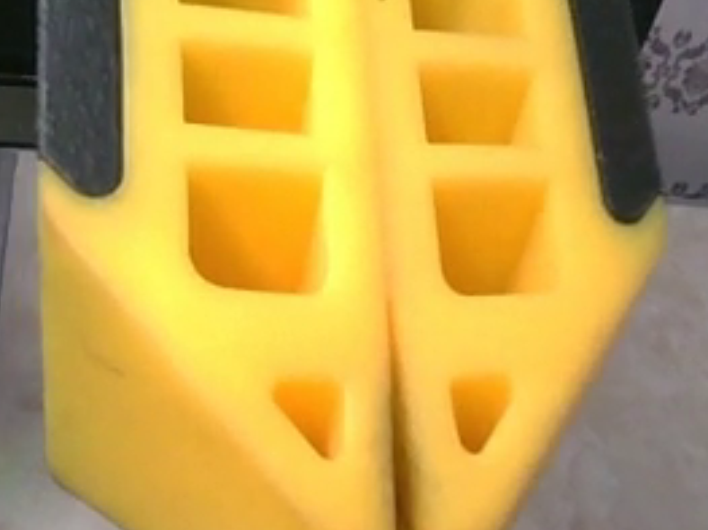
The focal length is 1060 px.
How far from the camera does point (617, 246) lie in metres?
0.086

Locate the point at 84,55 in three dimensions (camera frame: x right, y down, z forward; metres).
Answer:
(-0.020, -0.016, 0.081)

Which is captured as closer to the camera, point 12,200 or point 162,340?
point 162,340

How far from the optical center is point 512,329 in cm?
8.0

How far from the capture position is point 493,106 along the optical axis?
92 mm

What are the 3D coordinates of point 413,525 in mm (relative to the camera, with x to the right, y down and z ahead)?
(4, 19, 74)

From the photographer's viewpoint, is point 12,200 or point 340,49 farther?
point 12,200

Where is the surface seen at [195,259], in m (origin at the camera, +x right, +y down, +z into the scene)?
(-0.012, 0.000, 0.084)

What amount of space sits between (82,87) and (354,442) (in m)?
0.033

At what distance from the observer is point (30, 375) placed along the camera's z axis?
0.556 meters

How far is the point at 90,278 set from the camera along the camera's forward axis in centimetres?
7.6

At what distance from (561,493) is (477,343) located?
1.691 feet

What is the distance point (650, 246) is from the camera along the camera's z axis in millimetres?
87

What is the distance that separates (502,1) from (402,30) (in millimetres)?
12

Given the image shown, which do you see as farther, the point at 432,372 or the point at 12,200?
the point at 12,200

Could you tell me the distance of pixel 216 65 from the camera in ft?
0.279

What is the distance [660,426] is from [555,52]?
0.567 metres

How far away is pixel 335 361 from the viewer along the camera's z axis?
2.98 inches

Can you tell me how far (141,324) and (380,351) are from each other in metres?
0.017

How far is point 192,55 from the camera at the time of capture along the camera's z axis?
8.4cm
